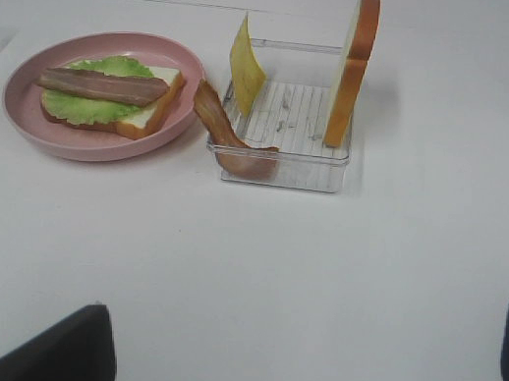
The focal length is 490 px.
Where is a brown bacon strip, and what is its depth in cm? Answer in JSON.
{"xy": [86, 83], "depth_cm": 52.2}
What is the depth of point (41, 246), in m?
0.42
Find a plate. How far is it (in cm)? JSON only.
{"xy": [61, 140], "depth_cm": 49.9}
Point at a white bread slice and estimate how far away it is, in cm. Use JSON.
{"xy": [362, 30], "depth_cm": 42.0}
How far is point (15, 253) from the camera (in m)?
0.42
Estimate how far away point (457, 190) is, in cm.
48.9
